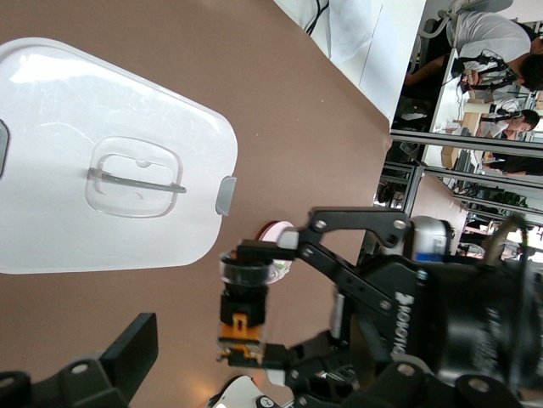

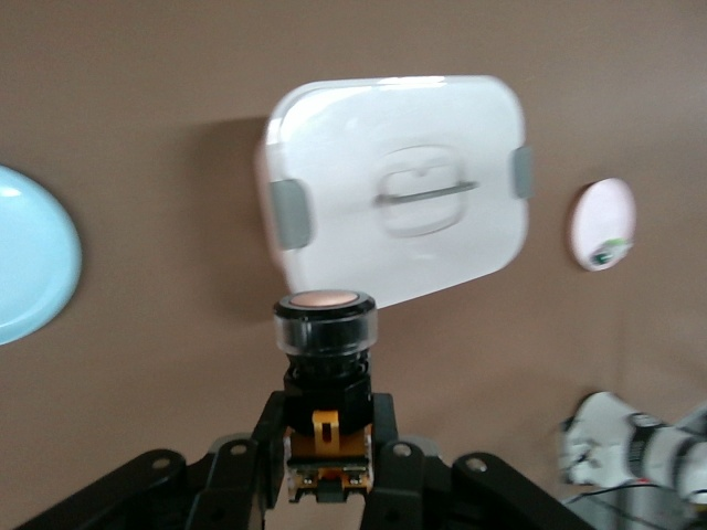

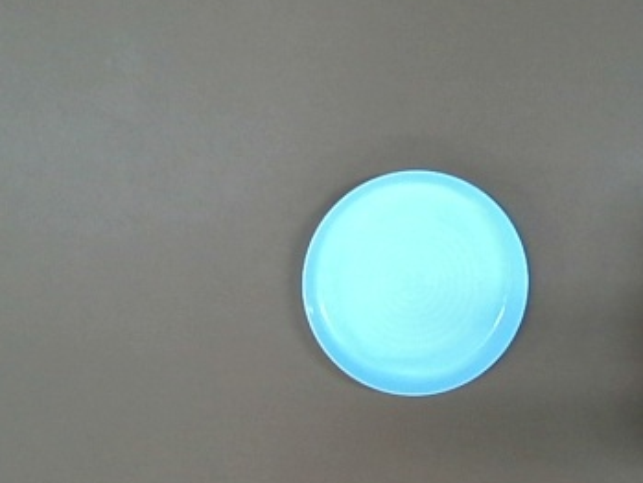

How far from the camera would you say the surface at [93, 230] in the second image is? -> approx. 0.464 meters
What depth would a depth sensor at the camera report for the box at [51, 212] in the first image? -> approx. 0.341 meters
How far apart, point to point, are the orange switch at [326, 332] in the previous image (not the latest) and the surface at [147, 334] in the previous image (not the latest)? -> approx. 0.445 meters
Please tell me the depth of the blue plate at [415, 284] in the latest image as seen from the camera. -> approx. 0.598 meters
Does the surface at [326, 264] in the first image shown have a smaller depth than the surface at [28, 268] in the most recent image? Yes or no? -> yes
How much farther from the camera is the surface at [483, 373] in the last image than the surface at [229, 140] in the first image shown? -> 0.094 meters
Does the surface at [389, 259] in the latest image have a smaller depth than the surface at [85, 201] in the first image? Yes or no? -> no
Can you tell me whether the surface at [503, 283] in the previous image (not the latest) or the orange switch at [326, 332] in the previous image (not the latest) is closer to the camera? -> the orange switch at [326, 332] in the previous image (not the latest)
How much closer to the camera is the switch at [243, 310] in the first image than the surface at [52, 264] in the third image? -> 0.409 meters
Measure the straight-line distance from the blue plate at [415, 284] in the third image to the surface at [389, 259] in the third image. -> approx. 0.031 meters
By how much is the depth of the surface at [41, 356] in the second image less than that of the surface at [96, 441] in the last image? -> 0.155 meters
